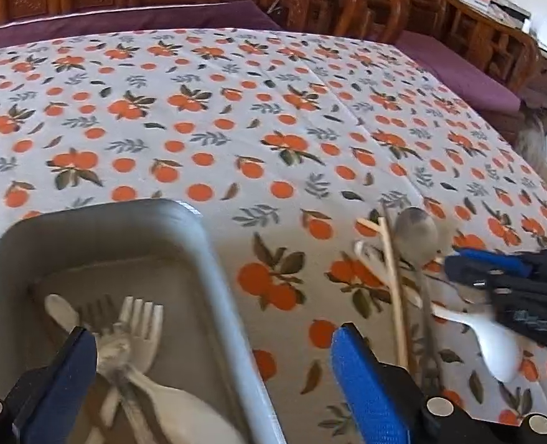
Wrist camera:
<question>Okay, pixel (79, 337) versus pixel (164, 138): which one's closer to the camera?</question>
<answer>pixel (79, 337)</answer>
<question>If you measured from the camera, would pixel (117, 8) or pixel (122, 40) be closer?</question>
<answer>pixel (122, 40)</answer>
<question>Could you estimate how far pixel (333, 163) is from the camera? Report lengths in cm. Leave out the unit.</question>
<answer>37.5</answer>
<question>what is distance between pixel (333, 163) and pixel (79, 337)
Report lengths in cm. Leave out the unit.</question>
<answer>31.4</answer>
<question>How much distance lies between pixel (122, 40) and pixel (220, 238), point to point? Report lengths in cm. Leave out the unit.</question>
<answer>43.1</answer>
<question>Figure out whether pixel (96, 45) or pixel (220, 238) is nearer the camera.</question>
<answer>pixel (220, 238)</answer>
